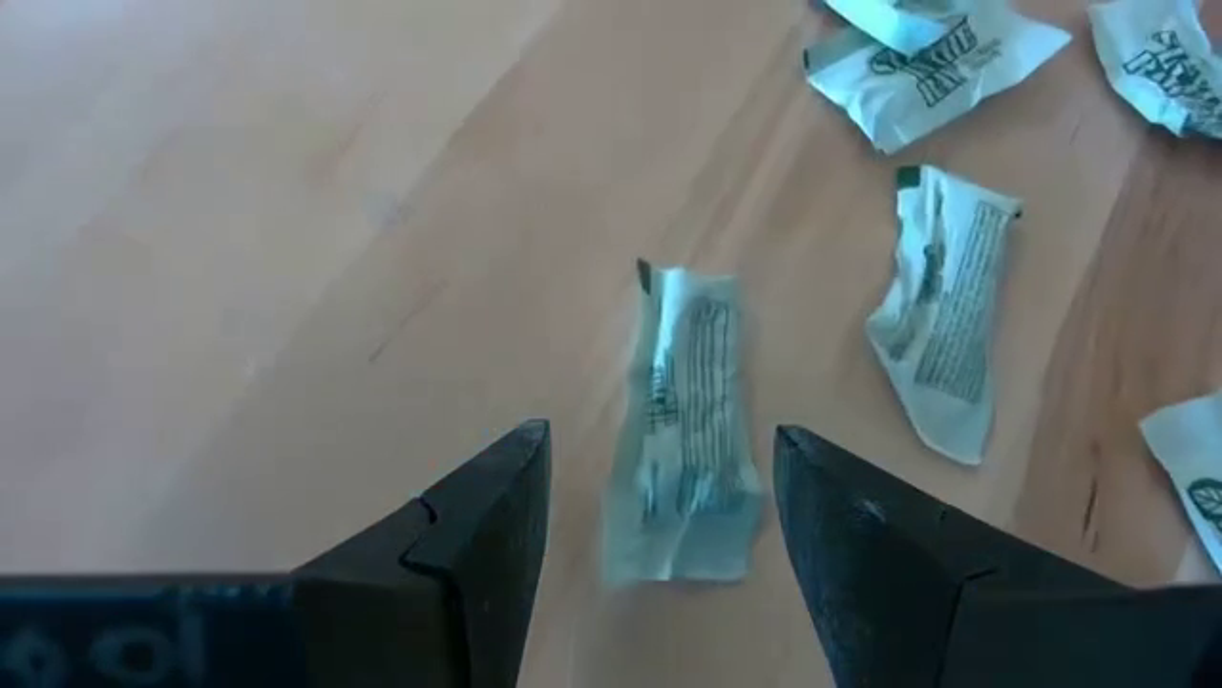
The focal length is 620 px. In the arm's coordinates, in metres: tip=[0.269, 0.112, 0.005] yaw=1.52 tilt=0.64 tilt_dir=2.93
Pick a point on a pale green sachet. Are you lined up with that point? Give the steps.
Pale green sachet: pixel (680, 497)
Where the gripper would land if lowered vertically: (667, 460)
Error right in the picture ≈ 0.002 m
Error up in the picture ≈ -0.006 m
Picture right, in the arm's axes = (cos(yaw), sin(yaw)) = (cos(1.52), sin(1.52)) = (0.051, 0.999)
Picture up, in the arm's axes = (-sin(yaw), cos(yaw)) = (-0.999, 0.051)
Move = error right · picture right + error up · picture up = 0.002 · (0.051, 0.999) + (-0.006) · (-0.999, 0.051) = (0.006, 0.002) m
Target = tip + move = (0.269, 0.112) + (0.006, 0.002) = (0.275, 0.114) m
Length of the move = √(0.006² + 0.002²) = 0.006 m
Lined up (within 0.02 m)? 0.006 < 0.02, so yes
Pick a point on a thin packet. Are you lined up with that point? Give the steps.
Thin packet: pixel (930, 322)
Where the gripper would land if lowered vertically: (667, 460)
Error right in the picture ≈ 0.057 m
Error up in the picture ≈ 0.030 m
Picture right, in the arm's axes = (cos(yaw), sin(yaw)) = (cos(1.52), sin(1.52)) = (0.051, 0.999)
Picture up, in the arm's axes = (-sin(yaw), cos(yaw)) = (-0.999, 0.051)
Move = error right · picture right + error up · picture up = 0.057 · (0.051, 0.999) + 0.030 · (-0.999, 0.051) = (-0.027, 0.058) m
Target = tip + move = (0.269, 0.112) + (-0.027, 0.058) = (0.242, 0.170) m
Length of the move = √((-0.027)² + 0.058²) = 0.064 m
Lined up (within 0.02 m)? 0.064 ≥ 0.02, so no
